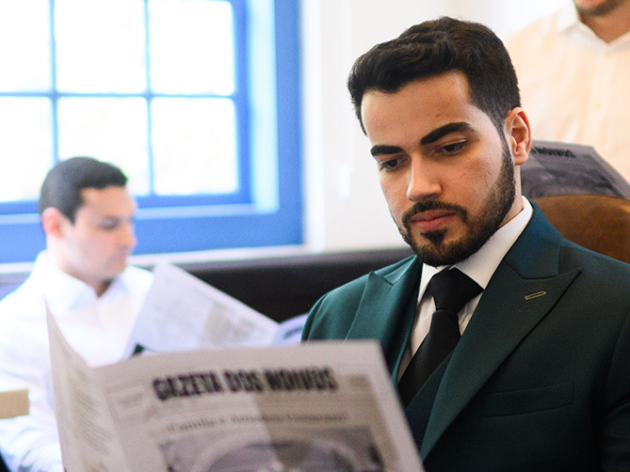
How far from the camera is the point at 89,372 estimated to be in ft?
2.61

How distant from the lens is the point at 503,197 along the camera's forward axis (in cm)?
135

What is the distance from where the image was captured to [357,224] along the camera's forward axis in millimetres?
3763

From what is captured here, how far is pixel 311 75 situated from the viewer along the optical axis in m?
3.70

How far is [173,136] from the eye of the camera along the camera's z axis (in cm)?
363

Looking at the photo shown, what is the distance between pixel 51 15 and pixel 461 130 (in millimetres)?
2312

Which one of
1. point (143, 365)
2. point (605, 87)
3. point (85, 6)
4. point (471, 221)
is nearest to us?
point (143, 365)

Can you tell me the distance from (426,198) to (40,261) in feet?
5.58

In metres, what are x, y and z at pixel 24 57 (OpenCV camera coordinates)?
(-0.91, -0.56, 3.28)

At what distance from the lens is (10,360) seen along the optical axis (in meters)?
2.53

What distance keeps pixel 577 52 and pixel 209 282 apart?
1191 millimetres

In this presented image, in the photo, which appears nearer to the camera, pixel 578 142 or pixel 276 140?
pixel 578 142

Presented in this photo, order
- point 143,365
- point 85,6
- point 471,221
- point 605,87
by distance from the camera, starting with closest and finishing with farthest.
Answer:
point 143,365 < point 471,221 < point 605,87 < point 85,6

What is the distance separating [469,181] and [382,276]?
0.24m

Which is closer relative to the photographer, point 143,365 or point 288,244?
point 143,365

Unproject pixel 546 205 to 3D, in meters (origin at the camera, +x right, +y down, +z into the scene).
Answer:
(0.38, -0.05, 1.78)

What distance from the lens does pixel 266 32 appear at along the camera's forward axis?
3.72 meters

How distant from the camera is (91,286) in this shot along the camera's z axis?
9.23 feet

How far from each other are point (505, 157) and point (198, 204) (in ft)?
7.90

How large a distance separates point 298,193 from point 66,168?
3.69 feet

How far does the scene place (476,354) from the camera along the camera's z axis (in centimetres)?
123

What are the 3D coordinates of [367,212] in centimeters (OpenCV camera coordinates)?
(19, -8, 379)

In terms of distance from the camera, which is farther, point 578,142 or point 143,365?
point 578,142
